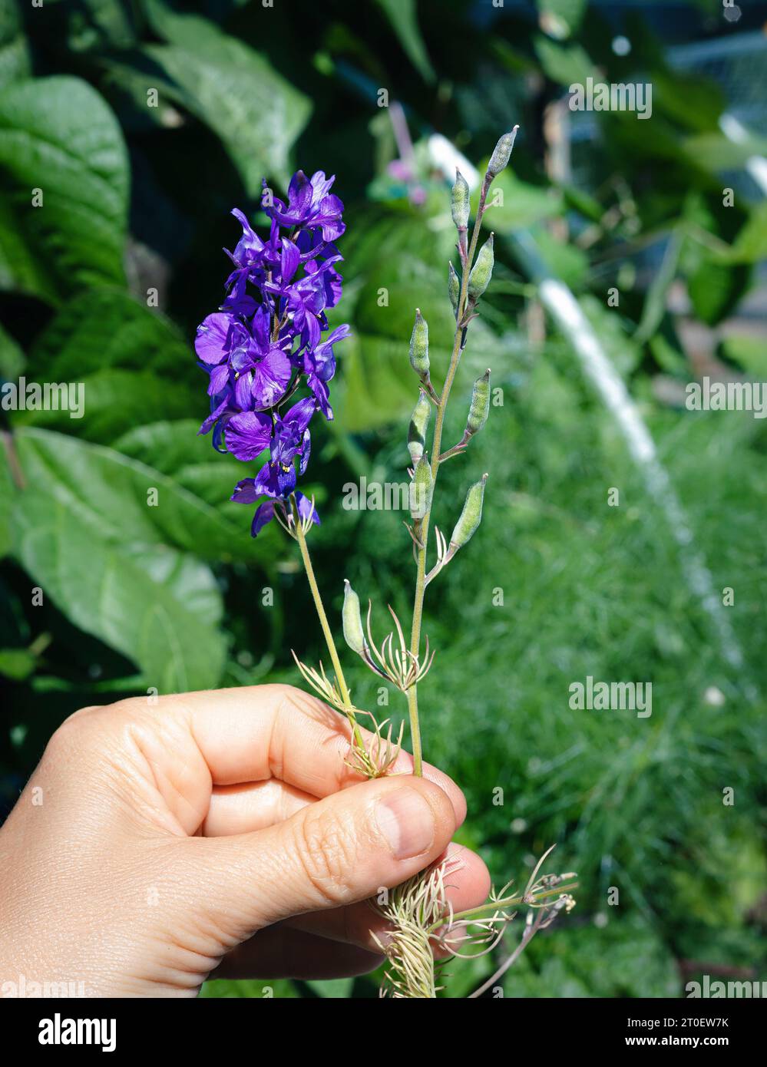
The actual distance between the green seed pod near (418, 427) and the pale green stem near (433, 472) is close to 1.2 cm.
To grasp the green seed pod near (418, 427), the gripper must open about 0.4 cm.
Lengthwise, the purple flower near (274, 344) comes in at around 8.4 cm.
From one end to the other, the green seed pod near (418, 427) is roughly 1.8 cm.
To fit around the purple flower near (274, 344), the fingers should spread 3.1 cm.
